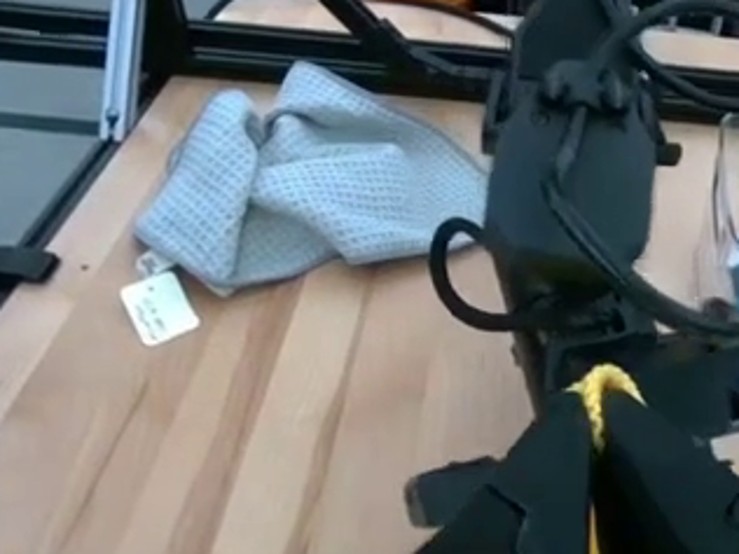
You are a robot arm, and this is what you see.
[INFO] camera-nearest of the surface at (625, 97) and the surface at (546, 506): The surface at (546, 506).
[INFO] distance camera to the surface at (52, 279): 0.55 m.
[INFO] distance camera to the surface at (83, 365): 0.49 m.
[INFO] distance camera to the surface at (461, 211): 0.57 m.
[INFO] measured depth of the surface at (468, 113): 0.69 m.
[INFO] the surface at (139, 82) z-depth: 0.70 m.
